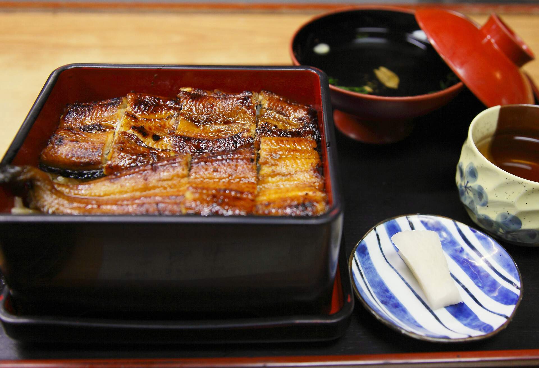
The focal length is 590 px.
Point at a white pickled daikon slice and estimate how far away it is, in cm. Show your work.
Position in the image: (428, 265)
Edges: (407, 230), (450, 304)
Apparent size = √((450 - 407)² + (304 - 230)²) = 86 px
Real size ≈ 4.2 cm
Depth = focal length × real size / apparent size = 590 × 4.2 / 86 = 28.8 cm
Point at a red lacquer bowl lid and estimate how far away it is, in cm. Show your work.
Position in the image: (480, 55)
Edges: (421, 8), (533, 97)
Apparent size = √((533 - 421)² + (97 - 8)²) = 143 px
Real size ≈ 8.6 cm
Depth = focal length × real size / apparent size = 590 × 8.6 / 143 = 35.5 cm
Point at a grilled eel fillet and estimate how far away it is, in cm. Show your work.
Position in the image: (209, 150)
Edges: (26, 170), (315, 150)
Apparent size = √((315 - 26)² + (170 - 150)²) = 290 px
Real size ≈ 14.0 cm
Depth = focal length × real size / apparent size = 590 × 14.0 / 290 = 28.5 cm
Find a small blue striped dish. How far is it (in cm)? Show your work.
Position in the image: (465, 268)
Edges: (349, 264), (522, 297)
Apparent size = √((522 - 349)² + (297 - 264)²) = 176 px
Real size ≈ 8.8 cm
Depth = focal length × real size / apparent size = 590 × 8.8 / 176 = 29.5 cm
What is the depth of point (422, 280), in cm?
28.7
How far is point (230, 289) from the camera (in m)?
0.26
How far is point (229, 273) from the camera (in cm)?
25.6
